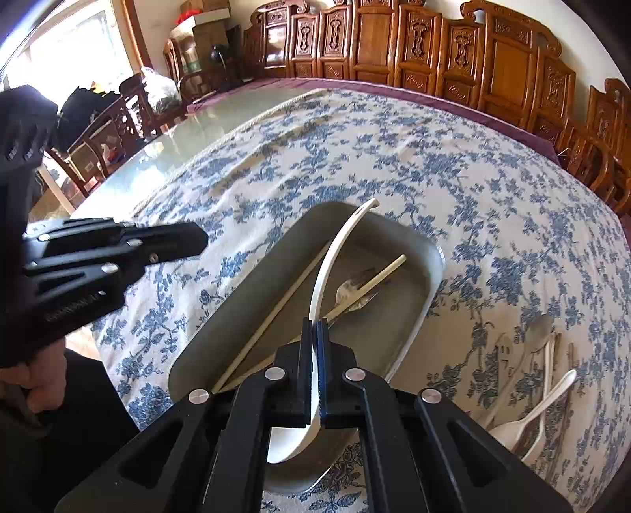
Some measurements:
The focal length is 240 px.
Who's closer to the camera, the surface at column 503, row 195 or the surface at column 502, row 329? Answer in JSON.
=> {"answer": "surface at column 502, row 329"}
How far does the camera sit from the surface at column 210, row 397 (meters)? Answer in JSON.
=> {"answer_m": 0.065}
distance from camera to the surface at column 353, row 330 (meters)? Answer in JSON.
=> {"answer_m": 0.194}
What distance separates the surface at column 376, row 331 from the camera (meters)? Answer in JSON.
=> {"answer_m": 0.191}
